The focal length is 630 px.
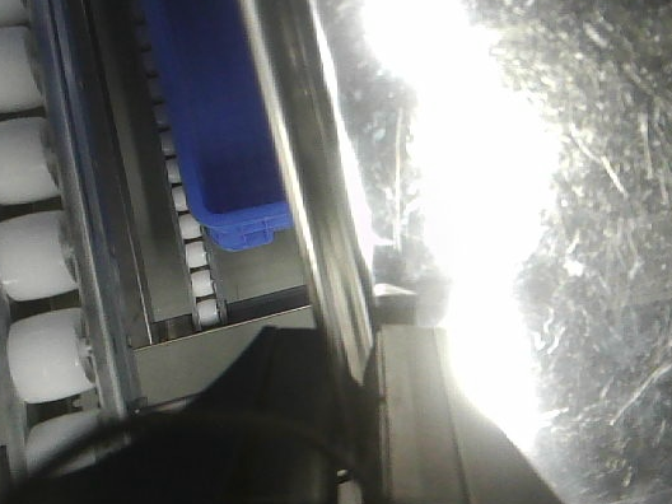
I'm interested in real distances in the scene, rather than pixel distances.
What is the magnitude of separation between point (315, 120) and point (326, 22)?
0.021 m

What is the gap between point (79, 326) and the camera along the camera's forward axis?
22.6 centimetres

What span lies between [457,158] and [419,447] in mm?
70

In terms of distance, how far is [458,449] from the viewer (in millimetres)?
85

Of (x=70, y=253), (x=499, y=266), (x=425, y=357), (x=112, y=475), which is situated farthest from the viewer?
(x=70, y=253)

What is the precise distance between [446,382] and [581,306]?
6.5 cm

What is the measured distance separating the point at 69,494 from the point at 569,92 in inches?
5.03

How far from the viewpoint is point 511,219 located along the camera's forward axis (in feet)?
0.464

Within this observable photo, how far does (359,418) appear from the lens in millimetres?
106

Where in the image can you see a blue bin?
(217, 112)

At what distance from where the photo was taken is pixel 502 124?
0.139m

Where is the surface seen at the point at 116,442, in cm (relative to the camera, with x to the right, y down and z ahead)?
(-2.6, 2.3, 7.7)

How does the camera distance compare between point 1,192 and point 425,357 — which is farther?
point 1,192

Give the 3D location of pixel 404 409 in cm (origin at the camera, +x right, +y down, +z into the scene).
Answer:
(1.0, 2.3, 9.3)

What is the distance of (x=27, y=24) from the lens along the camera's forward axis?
0.787ft

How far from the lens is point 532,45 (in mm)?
140

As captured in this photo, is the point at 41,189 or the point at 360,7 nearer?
the point at 360,7

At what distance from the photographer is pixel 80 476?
69 mm

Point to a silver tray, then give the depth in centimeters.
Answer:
(610, 214), 14.9 centimeters
